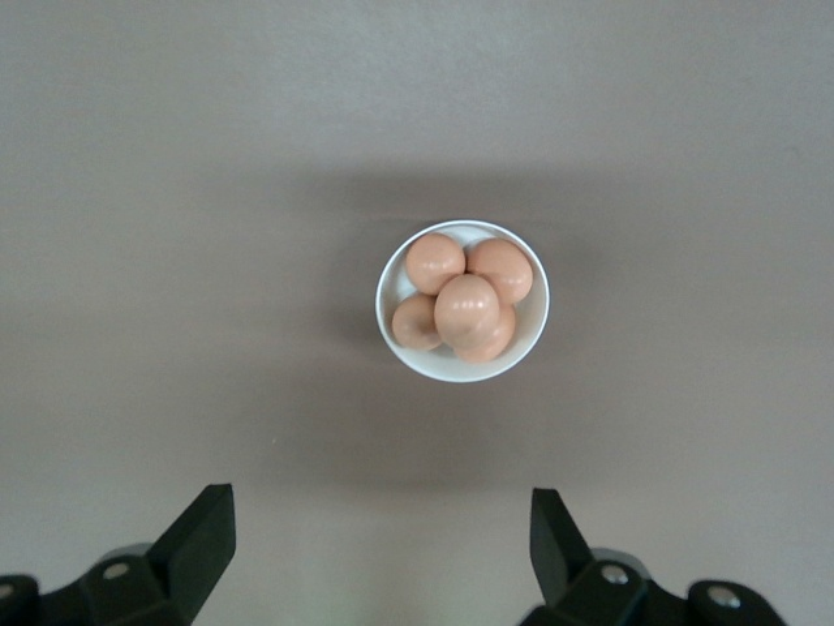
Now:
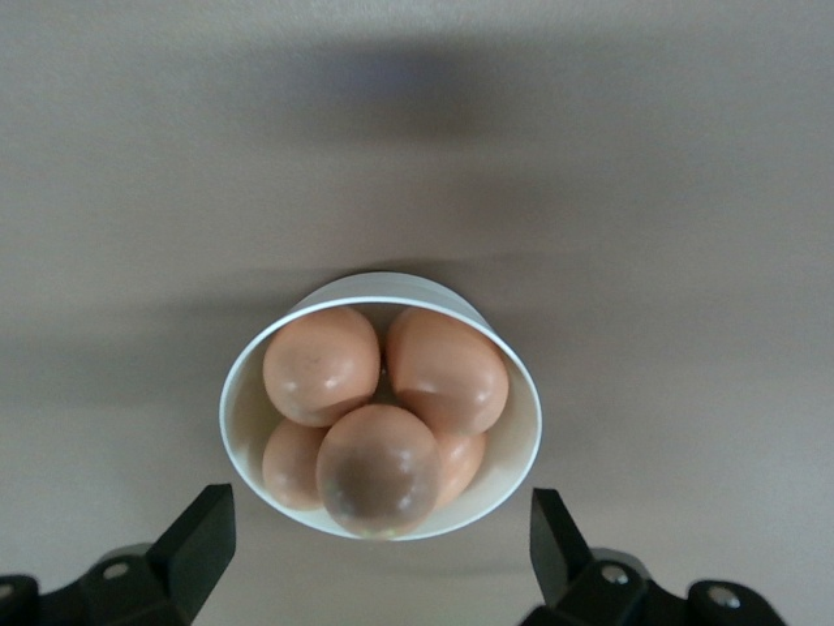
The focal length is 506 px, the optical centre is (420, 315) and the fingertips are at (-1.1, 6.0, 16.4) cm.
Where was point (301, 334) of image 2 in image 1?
[429, 242]
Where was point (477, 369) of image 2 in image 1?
[518, 266]
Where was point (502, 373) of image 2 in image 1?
[530, 272]
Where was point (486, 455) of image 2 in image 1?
[516, 331]
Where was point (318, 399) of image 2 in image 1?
[437, 272]
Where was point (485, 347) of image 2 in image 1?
[521, 255]
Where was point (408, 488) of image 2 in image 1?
[482, 316]
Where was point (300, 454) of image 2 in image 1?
[418, 311]
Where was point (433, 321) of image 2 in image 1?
[494, 242]
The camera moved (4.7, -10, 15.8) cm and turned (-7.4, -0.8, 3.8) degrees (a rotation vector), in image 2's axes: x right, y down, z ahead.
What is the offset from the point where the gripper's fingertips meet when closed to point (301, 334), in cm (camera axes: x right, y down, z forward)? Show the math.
Match in image 1: (429, 242)
Lens distortion: small
Without the rotation = (429, 242) rotated by (7.4, 0.8, -3.8) degrees = (429, 173)
Parallax in y = 173 - 334 = -161 px
Pixels from centre = 173 - 315 = -142 px
Depth = (focal length × move down - pixels from centre × move ahead) / parallax = (506 × (-10) - (-142) × 15.8) / (-161) = (-5060 - (-2243.6)) / (-161) = -2816.4 / (-161) = 17.5 cm
Right of the camera = (x - centre x) × depth / focal length = (301 - 420) × 17.5 / 506 = -4.1 cm
Down from the camera = (y - centre y) × depth / focal length = (334 - 315) × 17.5 / 506 = 0.7 cm
From the fingertips = (right, down, depth) - fingertips = (-4.1, 0.7, 17.5) - (-1.1, 6.0, 16.4) = (-3.0, -5.3, 1.1) cm
Between the fingers? no
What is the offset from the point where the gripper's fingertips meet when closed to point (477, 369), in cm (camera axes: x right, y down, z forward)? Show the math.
Match in image 1: (518, 266)
Lens distortion: small
Without the rotation = (518, 266) rotated by (7.4, 0.8, -3.8) degrees = (522, 192)
Parallax in y = 192 - 369 = -177 px
Pixels from centre = 192 - 315 = -123 px
Depth = (focal length × move down - pixels from centre × move ahead) / parallax = (506 × (-10) - (-123) × 15.8) / (-177) = (-5060 - (-1943.4)) / (-177) = -3116.6 / (-177) = 17.6 cm
Right of the camera = (x - centre x) × depth / focal length = (477 - 420) × 17.6 / 506 = 2.0 cm
Down from the camera = (y - centre y) × depth / focal length = (369 - 315) × 17.6 / 506 = 1.9 cm
From the fingertips = (right, down, depth) - fingertips = (2.0, 1.9, 17.6) - (-1.1, 6.0, 16.4) = (3.1, -4.1, 1.2) cm
Between the fingers? no
